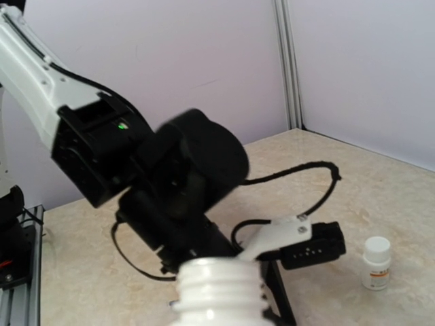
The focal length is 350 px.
Which of the bottle seen at 375,260 or the point at 349,101 is the shorter distance from the camera? Pretty sure it's the bottle seen at 375,260.
Which of the point at 61,270 or the point at 82,24 is the shorter distance from the camera? Pretty sure it's the point at 61,270.
Which of the point at 422,291 or the point at 396,40 is the shorter distance from the camera? Pretty sure it's the point at 422,291.
Which of the point at 352,241 or the point at 120,239 is the shorter distance from the camera? Pretty sure it's the point at 352,241.
Now find how far the point at 352,241 is from the bottle seen at 375,260. They're about 4.3 in apart.
distance the point at 82,24 and the point at 120,239 Roughly 19.0 in in a straight line.
